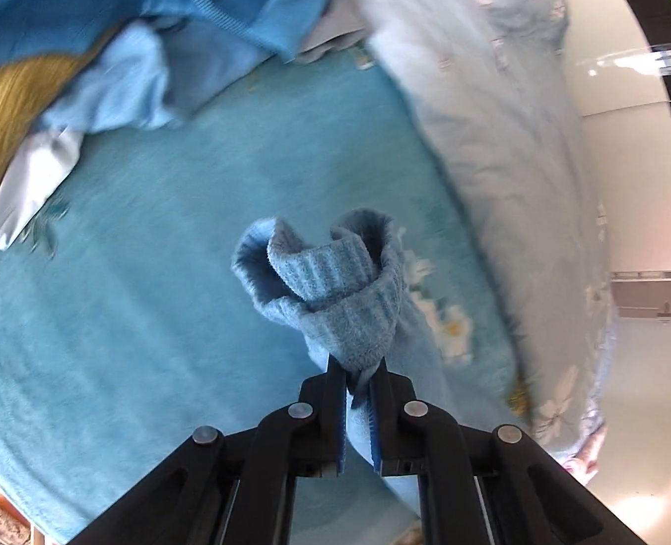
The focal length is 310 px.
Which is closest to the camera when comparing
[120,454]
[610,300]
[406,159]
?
[120,454]

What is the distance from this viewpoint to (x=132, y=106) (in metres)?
0.160

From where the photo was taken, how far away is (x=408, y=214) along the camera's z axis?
354 millimetres

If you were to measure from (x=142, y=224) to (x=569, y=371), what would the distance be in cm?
84.0

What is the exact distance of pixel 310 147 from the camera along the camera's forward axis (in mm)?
285

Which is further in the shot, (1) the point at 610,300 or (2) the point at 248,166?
(1) the point at 610,300

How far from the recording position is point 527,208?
0.423m

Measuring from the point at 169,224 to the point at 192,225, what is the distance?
0.063 ft

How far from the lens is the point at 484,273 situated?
42.3 cm

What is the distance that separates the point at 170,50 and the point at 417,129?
31.7 centimetres

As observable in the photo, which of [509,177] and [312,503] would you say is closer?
[312,503]

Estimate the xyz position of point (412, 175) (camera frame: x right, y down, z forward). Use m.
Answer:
(0.096, -0.122, 0.362)

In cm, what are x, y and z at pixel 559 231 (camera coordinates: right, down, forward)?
(46.6, -8.6, 50.9)

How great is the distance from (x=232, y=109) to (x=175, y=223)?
117 millimetres

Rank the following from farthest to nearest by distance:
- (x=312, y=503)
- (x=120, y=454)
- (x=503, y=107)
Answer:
(x=503, y=107) → (x=312, y=503) → (x=120, y=454)

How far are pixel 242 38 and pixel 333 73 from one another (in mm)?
117

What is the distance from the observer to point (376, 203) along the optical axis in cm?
32.9

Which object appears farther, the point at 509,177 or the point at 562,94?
the point at 562,94

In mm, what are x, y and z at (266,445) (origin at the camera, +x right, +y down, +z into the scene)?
(-17, 41, 63)

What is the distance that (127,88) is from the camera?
0.153 metres

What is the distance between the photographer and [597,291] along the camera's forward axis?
28.84 inches

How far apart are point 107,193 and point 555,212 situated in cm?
71.3

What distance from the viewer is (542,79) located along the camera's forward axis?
0.618 m
